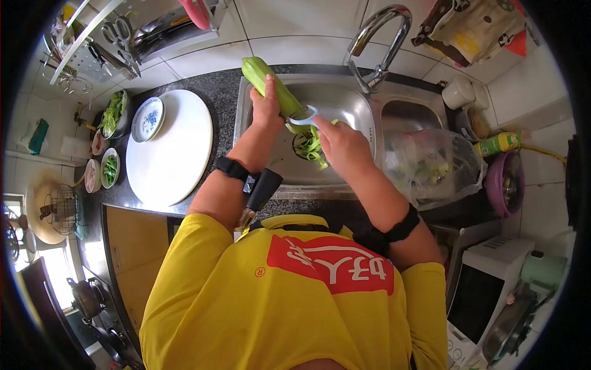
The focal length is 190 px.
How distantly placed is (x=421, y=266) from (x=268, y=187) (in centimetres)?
28.1

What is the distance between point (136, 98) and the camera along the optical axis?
1.827 ft

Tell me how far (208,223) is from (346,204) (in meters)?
0.370

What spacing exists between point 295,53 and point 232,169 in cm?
52.7

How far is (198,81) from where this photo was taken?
1.821 feet

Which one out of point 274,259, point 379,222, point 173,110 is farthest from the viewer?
point 173,110

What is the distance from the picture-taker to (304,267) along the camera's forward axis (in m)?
0.209

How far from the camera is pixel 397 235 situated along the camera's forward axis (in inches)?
10.19

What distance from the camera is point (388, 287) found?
19.6 cm

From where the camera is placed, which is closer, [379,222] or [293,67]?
[379,222]

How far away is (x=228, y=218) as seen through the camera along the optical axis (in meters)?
0.285

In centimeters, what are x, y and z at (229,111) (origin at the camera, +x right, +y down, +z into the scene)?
(-19.6, -22.4, 54.0)

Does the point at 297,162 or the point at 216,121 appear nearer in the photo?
the point at 216,121

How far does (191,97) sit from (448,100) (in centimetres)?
95.0

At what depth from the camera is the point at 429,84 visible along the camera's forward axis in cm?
54.0

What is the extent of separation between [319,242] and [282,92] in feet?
0.958

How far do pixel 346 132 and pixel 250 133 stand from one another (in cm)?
16.0

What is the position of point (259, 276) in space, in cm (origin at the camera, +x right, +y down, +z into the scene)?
(-3.6, 10.0, 18.6)

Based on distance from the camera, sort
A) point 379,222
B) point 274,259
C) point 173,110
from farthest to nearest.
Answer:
1. point 173,110
2. point 379,222
3. point 274,259

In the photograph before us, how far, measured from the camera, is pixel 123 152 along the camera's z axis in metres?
0.543

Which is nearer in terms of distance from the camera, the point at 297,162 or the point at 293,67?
the point at 293,67

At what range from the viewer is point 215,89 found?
550 millimetres

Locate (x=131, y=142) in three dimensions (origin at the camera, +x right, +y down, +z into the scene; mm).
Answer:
(-640, -162, 536)
